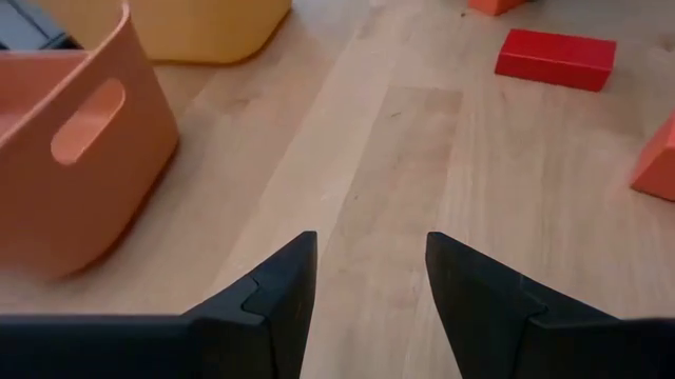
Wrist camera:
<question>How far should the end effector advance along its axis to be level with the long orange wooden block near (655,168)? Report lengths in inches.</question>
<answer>Around 1.7 inches forward.</answer>
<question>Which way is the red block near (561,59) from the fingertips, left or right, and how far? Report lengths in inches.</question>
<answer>Just about 4.7 inches right.</answer>
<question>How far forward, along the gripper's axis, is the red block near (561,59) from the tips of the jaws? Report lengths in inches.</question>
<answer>About 4.6 inches along the axis.</answer>
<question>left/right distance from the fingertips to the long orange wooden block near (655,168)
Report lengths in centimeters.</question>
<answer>Just about 12.6 centimeters right.</answer>
